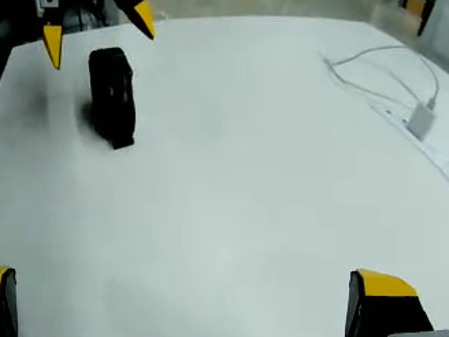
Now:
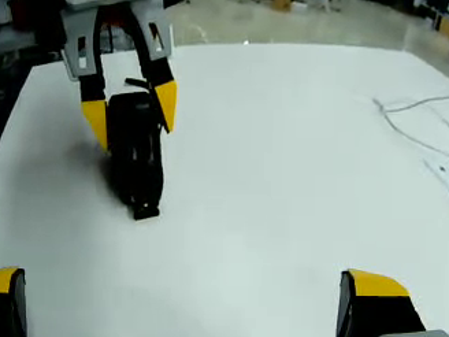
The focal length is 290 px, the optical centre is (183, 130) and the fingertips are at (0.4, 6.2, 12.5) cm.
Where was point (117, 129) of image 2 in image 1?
[97, 75]
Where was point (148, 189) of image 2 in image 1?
[124, 124]
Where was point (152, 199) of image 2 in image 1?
[128, 130]
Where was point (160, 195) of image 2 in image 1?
[134, 128]
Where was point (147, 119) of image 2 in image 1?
[121, 66]
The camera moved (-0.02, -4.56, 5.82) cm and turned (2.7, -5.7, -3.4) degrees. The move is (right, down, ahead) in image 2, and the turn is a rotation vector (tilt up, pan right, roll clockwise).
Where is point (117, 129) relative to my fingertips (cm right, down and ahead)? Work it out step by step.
In image 1: (97, 75)
Lens distortion: small
Corrected for the turn = (97, 75) rotated by (-2.7, 5.7, 3.4) degrees = (131, 86)
Parallax in y = 86 - 129 = -43 px
Pixels from centre = 86 - 130 = -44 px
Depth = (focal length * move down - pixels from centre * move ahead) / parallax = (290 * (-4.56) - (-44) * 5.82) / (-43) = (-1322.4 - (-256.08)) / (-43) = -1066.32 / (-43) = 24.8 cm
Right of the camera = (x - centre x) * depth / focal length = (117 - 183) * 24.8 / 290 = -5.6 cm
Down from the camera = (y - centre y) * depth / focal length = (129 - 130) * 24.8 / 290 = -0.1 cm
From the fingertips = (right, down, depth) - fingertips = (-5.6, -0.1, 24.8) - (0.4, 6.2, 12.5) = (-6.0, -6.3, 12.3) cm
Would the fingertips close on that exact spot? no
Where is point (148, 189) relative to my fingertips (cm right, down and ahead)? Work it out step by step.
In image 1: (124, 124)
Lens distortion: small
Corrected for the turn = (124, 124) rotated by (-2.7, 5.7, 3.4) degrees = (154, 135)
Parallax in y = 135 - 189 = -54 px
Pixels from centre = 135 - 130 = 5 px
Depth = (focal length * move down - pixels from centre * move ahead) / parallax = (290 * (-4.56) - 5 * 5.82) / (-54) = (-1322.4 - 29.1) / (-54) = -1351.5 / (-54) = 25.0 cm
Right of the camera = (x - centre x) * depth / focal length = (148 - 183) * 25.0 / 290 = -3.0 cm
Down from the camera = (y - centre y) * depth / focal length = (189 - 130) * 25.0 / 290 = 5.1 cm
From the fingertips = (right, down, depth) - fingertips = (-3.0, 5.1, 25.0) - (0.4, 6.2, 12.5) = (-3.4, -1.1, 12.5) cm
Would the fingertips close on that exact spot? no
